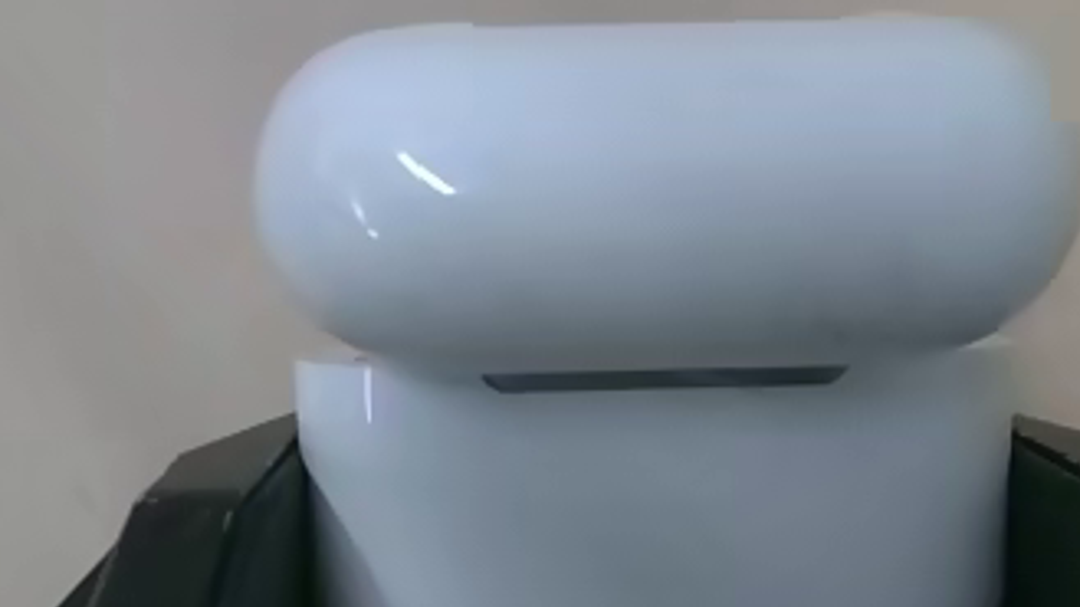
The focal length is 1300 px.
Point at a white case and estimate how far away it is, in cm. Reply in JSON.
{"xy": [664, 418], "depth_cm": 8.0}
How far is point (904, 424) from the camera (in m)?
0.081
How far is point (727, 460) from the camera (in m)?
0.081
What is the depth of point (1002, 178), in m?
0.071
